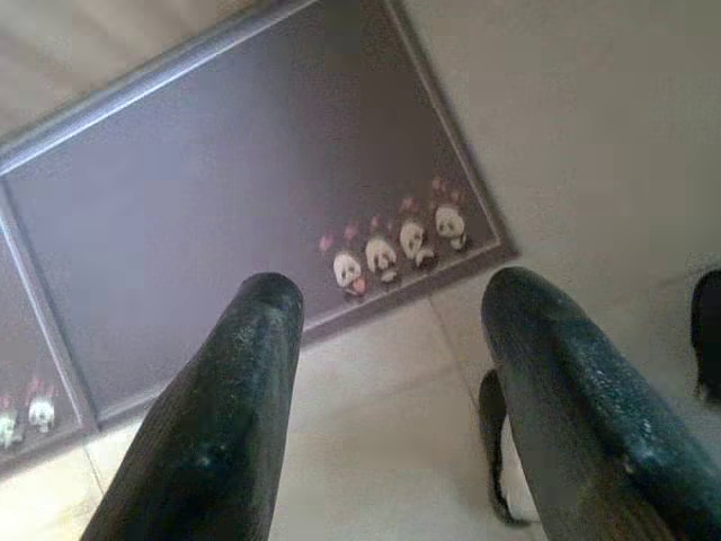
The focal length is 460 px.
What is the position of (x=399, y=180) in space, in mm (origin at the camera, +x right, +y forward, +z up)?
(48, 617, 118)

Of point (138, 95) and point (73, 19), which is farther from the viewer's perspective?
point (138, 95)

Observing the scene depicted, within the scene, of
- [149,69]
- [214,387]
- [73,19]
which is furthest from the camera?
[149,69]

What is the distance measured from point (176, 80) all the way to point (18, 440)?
583mm

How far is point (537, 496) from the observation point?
0.076m

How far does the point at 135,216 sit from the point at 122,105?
0.163m

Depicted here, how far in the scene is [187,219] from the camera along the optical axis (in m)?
0.657

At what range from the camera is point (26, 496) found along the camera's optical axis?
0.681 meters

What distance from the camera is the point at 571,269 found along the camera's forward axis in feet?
1.918

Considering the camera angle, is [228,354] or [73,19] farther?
[73,19]

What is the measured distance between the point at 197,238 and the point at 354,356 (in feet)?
0.917

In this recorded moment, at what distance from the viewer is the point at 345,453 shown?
2.065ft

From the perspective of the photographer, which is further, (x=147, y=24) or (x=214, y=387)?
(x=147, y=24)

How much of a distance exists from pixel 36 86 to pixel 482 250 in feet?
2.166

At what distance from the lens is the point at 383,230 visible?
0.625m

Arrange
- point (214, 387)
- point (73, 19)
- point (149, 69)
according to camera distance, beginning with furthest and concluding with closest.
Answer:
point (149, 69) → point (73, 19) → point (214, 387)

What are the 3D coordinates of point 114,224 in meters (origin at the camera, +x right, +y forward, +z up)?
(-0.366, 0.671, 0.064)

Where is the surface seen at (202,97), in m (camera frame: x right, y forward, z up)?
(-0.229, 0.649, 0.243)

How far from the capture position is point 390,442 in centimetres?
62.7

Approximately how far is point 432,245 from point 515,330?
0.539 meters

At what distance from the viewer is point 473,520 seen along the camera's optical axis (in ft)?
2.000

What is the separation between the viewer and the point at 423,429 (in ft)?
2.046

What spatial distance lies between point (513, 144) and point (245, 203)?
369 millimetres
